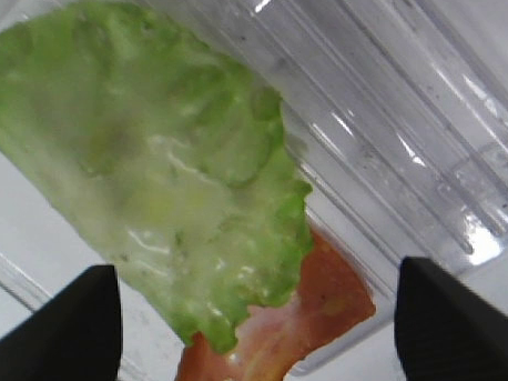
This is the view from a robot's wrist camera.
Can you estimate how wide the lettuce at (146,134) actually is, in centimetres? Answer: Close to 6.9 centimetres.
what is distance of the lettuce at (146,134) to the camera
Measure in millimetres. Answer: Close to 150 millimetres.
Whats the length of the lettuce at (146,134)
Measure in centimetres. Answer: Around 10.5 centimetres long.
